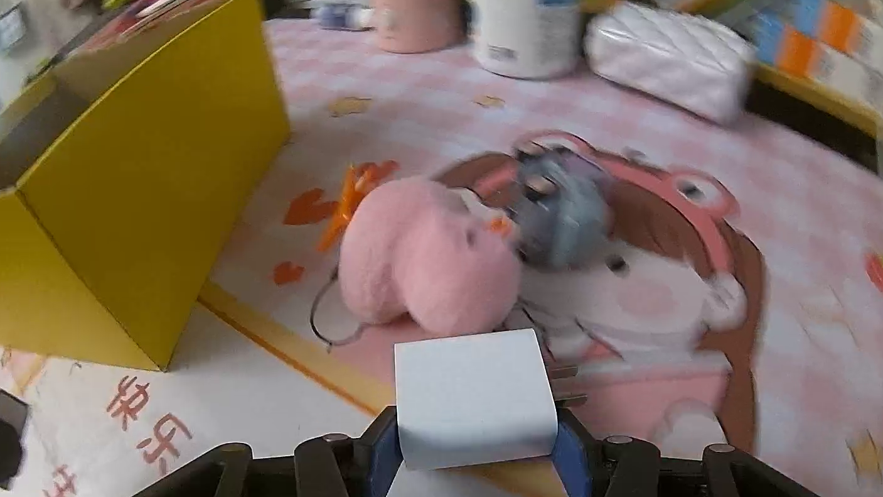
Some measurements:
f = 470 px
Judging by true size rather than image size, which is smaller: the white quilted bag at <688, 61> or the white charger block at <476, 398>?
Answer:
the white charger block
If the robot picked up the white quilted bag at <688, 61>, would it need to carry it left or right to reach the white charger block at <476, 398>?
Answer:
left
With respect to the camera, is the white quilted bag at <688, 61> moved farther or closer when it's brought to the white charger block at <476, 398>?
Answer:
closer
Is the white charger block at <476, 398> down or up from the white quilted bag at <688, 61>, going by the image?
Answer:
down
